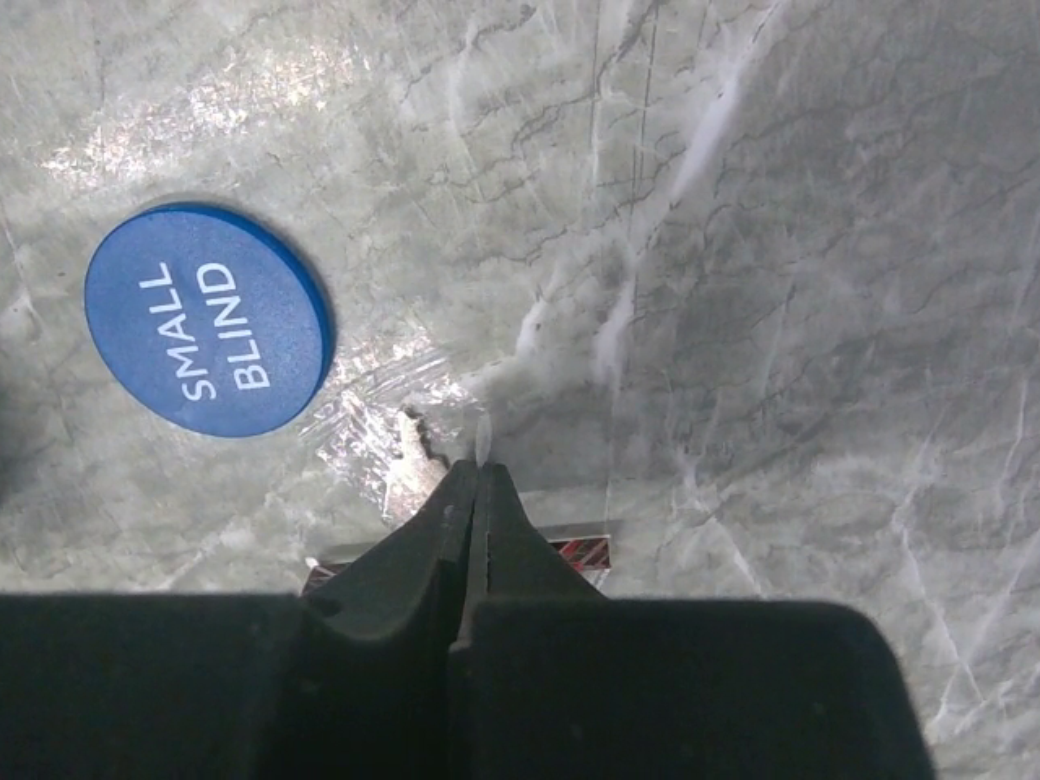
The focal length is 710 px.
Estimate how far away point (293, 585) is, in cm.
17.3
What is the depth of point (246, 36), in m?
0.115
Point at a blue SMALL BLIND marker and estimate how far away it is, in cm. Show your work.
Location: (207, 316)
Endpoints: (117, 227), (299, 410)
Apparent span = √((299 - 117)² + (410 - 227)²) = 258 px
True span ≈ 4.8 cm
Depth = focal length × true span / apparent span = 710 × 4.8 / 258 = 13.2 cm
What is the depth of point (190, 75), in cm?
11.9
